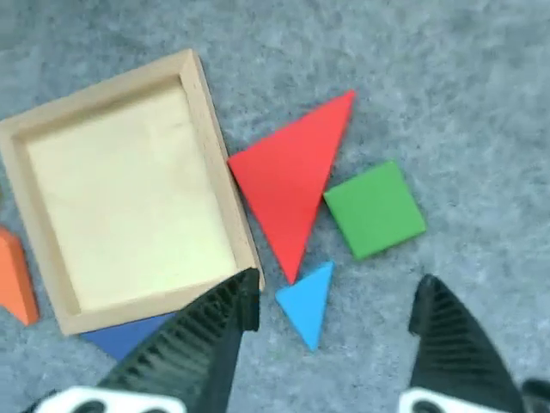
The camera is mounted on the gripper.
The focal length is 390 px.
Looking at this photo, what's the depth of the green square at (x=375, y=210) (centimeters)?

Maybe 17.6 centimeters.

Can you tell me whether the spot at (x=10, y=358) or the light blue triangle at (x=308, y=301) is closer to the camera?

That would be the light blue triangle at (x=308, y=301).

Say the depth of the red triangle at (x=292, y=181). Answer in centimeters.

Its depth is about 18.2 centimeters.

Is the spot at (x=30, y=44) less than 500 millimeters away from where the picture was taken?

yes

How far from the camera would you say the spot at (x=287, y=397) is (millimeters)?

It's roughly 206 millimeters from the lens.

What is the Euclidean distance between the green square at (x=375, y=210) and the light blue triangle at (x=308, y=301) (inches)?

Estimated: 2.1 inches.

